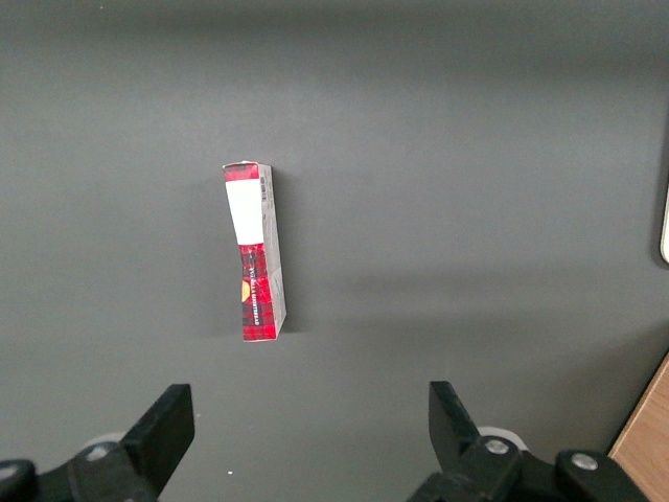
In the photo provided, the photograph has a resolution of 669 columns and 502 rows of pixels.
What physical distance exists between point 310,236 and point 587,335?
0.41m

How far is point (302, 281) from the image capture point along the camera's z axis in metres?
0.54

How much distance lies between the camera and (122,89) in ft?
1.61

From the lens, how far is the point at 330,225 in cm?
52.5

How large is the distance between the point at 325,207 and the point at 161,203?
211 millimetres

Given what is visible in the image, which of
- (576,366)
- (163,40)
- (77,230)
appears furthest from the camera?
(576,366)

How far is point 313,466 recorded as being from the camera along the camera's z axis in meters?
0.60

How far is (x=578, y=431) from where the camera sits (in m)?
0.60

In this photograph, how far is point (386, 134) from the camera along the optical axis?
19.78 inches

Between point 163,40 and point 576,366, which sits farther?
point 576,366

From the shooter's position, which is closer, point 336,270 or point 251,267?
point 251,267

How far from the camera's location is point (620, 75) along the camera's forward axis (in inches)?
19.29

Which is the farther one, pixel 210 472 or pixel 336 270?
pixel 210 472

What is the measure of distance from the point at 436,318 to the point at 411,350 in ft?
0.19

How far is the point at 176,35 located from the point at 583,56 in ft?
1.60

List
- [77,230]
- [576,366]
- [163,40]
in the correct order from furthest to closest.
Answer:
[576,366], [77,230], [163,40]

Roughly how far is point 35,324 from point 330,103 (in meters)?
0.50

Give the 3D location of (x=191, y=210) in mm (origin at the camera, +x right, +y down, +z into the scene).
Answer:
(-187, -59, 520)

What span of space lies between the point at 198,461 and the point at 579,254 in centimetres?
62.3

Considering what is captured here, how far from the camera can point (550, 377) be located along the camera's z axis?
573mm

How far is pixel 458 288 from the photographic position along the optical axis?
54.5cm

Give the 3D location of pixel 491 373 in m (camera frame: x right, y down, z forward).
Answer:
(0.218, 0.166, 0.572)

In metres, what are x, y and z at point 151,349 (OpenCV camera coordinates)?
(-0.259, 0.130, 0.560)
